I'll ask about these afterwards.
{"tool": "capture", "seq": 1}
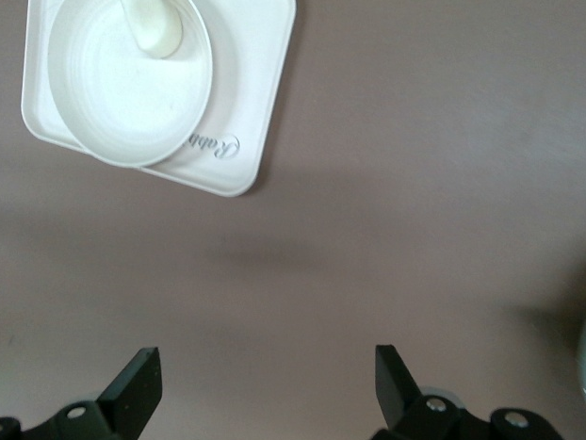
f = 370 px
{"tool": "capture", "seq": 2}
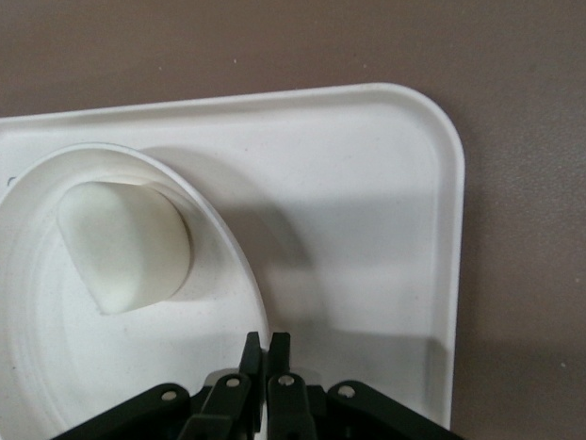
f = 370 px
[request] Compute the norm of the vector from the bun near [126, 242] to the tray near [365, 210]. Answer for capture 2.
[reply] around 99 millimetres
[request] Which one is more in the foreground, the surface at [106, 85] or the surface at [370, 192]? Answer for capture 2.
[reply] the surface at [370, 192]
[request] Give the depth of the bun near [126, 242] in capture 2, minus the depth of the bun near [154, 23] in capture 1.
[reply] -190 millimetres
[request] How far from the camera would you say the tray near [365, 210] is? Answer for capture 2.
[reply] around 150 millimetres
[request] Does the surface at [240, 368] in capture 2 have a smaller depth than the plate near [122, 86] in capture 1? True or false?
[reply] true
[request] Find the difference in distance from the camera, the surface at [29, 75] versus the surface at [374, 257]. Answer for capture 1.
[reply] around 57 millimetres
